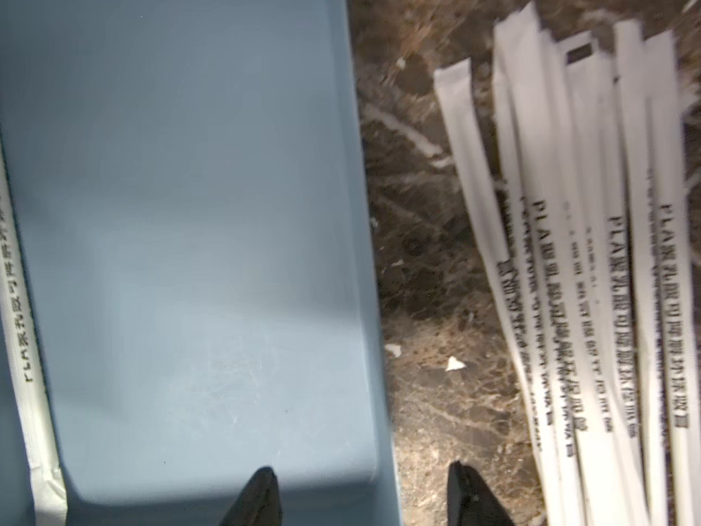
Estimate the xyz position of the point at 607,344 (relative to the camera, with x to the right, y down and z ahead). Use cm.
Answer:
(11.3, 3.4, 15.8)

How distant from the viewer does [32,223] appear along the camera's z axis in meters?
0.17

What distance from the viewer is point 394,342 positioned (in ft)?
0.55

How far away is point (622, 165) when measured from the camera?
15.3cm

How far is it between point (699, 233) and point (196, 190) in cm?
22.0

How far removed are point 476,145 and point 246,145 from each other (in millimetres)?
100

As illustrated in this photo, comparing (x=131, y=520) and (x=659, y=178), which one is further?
(x=131, y=520)

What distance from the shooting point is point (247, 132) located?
0.16 m

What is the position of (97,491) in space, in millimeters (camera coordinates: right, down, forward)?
(-120, 102, 177)

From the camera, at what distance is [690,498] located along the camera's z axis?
0.515 ft

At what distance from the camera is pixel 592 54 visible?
15.2 cm

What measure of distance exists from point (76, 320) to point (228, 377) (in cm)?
7.3

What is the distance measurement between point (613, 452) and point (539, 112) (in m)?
0.14

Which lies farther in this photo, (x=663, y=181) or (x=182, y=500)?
(x=182, y=500)

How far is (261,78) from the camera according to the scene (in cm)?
16.2

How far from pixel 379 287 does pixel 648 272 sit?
0.381 ft

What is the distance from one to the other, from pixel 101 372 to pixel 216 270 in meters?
0.07

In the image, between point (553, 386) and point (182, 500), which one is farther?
point (182, 500)

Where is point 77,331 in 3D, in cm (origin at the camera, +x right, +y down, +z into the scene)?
(-12.4, 2.9, 17.0)

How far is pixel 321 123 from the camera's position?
0.530ft

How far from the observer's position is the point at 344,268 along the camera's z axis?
16.5 centimetres
